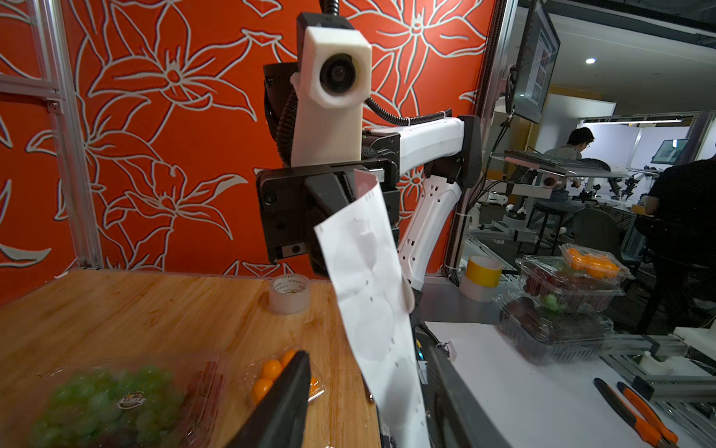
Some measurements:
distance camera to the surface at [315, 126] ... 17.1 cm
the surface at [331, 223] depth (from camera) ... 8.4 cm
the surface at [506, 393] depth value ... 44.4 cm
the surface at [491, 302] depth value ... 70.2 cm
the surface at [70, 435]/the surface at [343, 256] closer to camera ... the surface at [343, 256]
